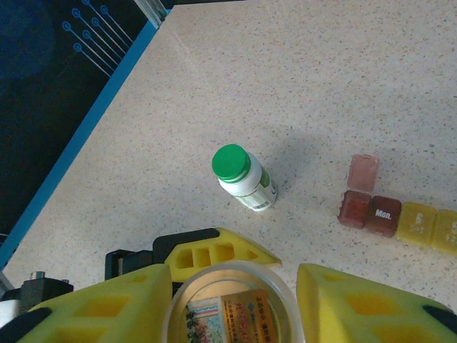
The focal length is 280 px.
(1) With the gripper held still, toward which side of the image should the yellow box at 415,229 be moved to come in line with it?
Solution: left
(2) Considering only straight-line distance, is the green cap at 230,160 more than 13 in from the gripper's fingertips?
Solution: no
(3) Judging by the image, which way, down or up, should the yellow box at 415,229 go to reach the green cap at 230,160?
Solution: up
